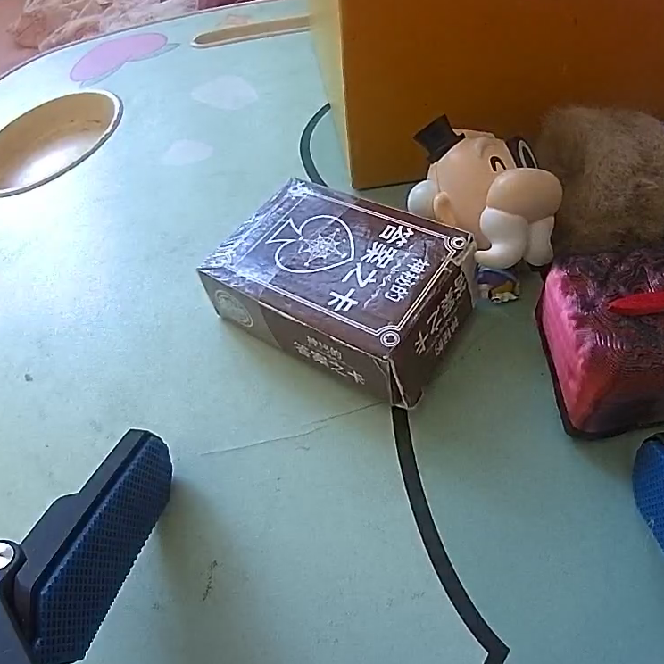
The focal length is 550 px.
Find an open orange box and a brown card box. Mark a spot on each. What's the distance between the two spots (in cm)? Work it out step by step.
Open orange box: at (573, 77), depth ~ 14.3 cm
Brown card box: at (345, 286), depth ~ 11.6 cm
Gap across the image ~ 8.7 cm
Depth gap = 14.3 - 11.6 = 2.7 cm
Straight-line distance = sqrt(gap across the image**2 + depth gap**2) = sqrt(8.7**2 + 2.7**2) = 9.1 cm
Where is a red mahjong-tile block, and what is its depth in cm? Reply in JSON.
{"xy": [662, 340], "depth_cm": 10.0}
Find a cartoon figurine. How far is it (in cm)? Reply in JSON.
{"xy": [493, 211], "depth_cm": 12.7}
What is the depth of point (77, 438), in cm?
11.5
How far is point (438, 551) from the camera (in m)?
0.102
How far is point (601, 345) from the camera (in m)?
0.100
